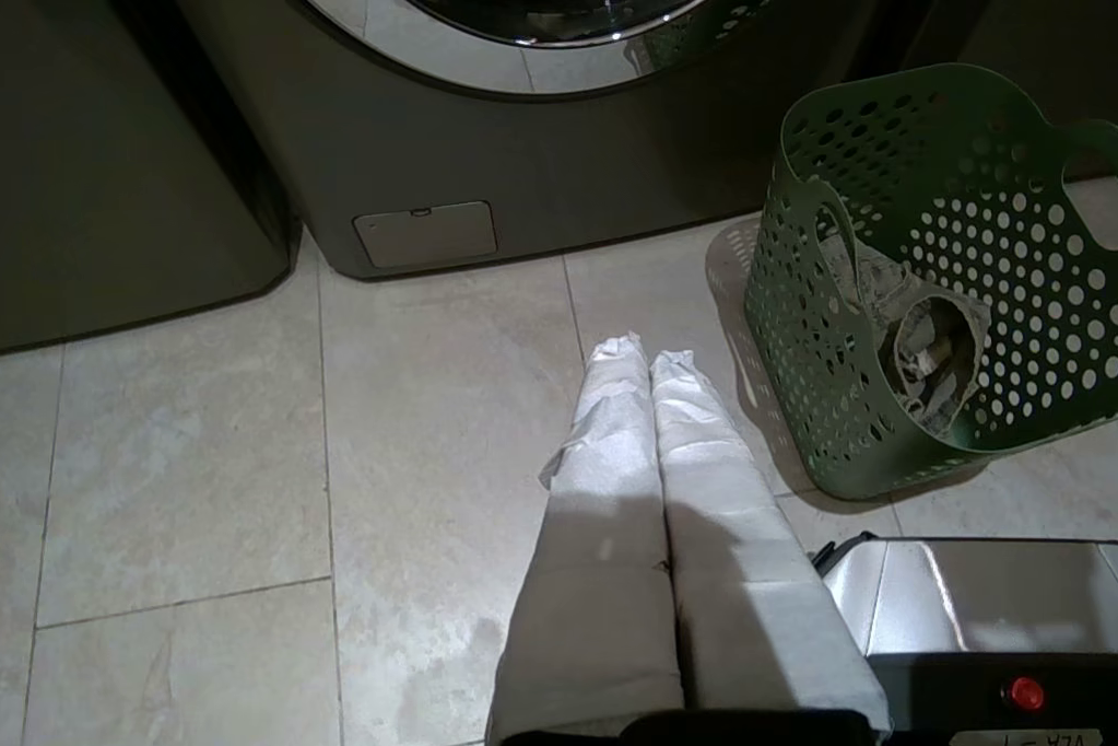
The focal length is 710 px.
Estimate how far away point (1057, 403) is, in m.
0.725
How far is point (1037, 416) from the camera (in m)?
0.756
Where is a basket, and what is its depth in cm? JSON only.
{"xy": [965, 275], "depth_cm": 82.5}
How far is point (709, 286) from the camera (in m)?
0.985
